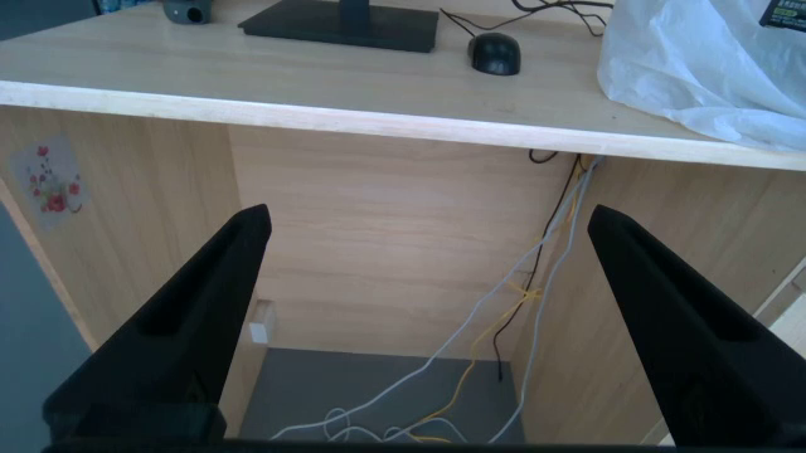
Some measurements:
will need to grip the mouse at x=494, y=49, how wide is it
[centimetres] roughly 5.1 centimetres
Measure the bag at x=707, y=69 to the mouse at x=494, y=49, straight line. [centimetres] roughly 18.3 centimetres
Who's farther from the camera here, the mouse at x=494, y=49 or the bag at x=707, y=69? the mouse
